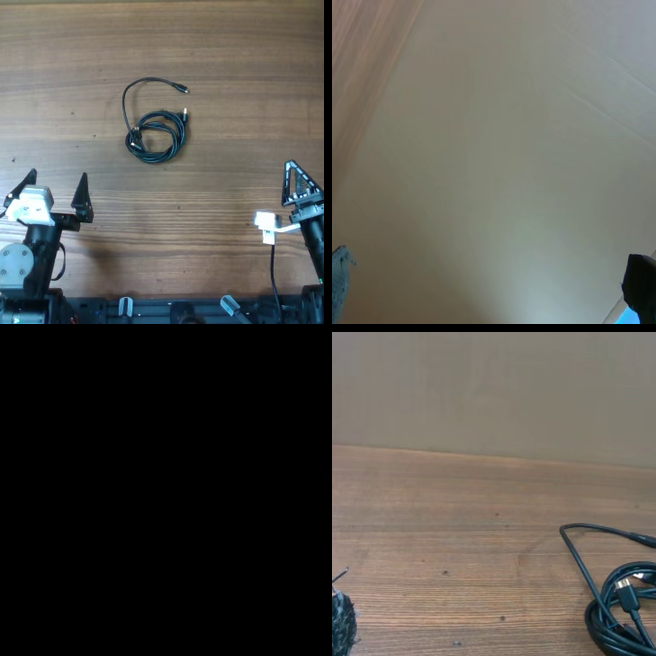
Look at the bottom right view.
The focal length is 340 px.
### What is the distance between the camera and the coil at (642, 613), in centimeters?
32.7 centimeters

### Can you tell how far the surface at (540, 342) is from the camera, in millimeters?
541 millimeters

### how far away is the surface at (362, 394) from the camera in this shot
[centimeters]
57.2 centimeters

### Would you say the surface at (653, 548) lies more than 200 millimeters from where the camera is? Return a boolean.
true

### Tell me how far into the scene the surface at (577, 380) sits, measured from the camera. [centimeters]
57.3 centimeters

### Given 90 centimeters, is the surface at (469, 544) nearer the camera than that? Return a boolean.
true

